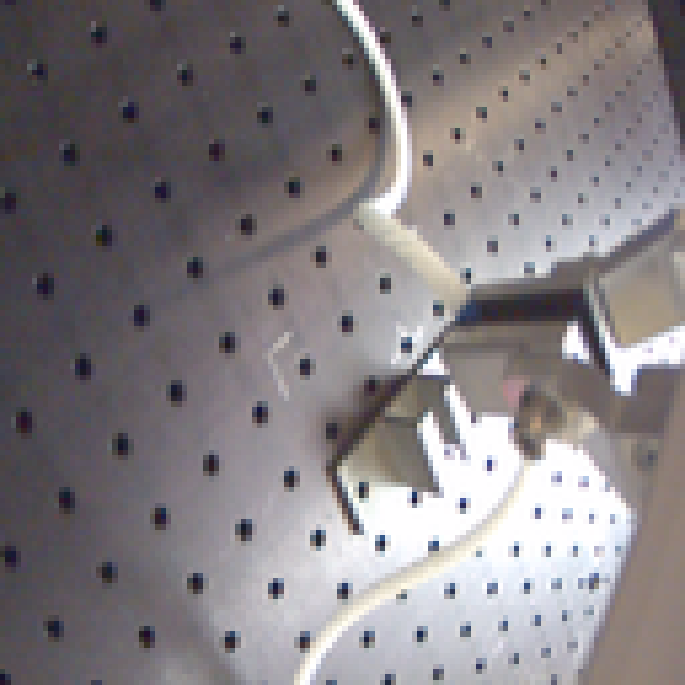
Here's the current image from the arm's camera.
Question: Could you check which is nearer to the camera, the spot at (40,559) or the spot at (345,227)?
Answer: The closer one is the spot at (40,559).

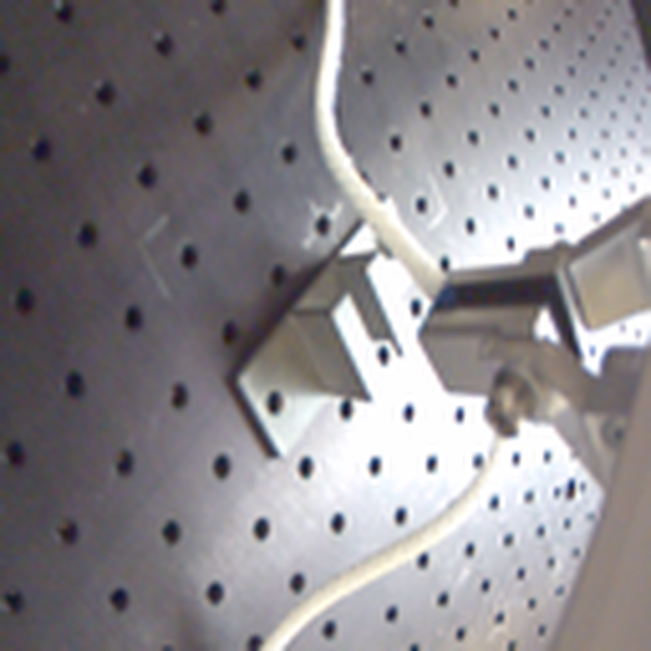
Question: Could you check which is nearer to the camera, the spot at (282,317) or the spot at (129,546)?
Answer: The closer one is the spot at (129,546).

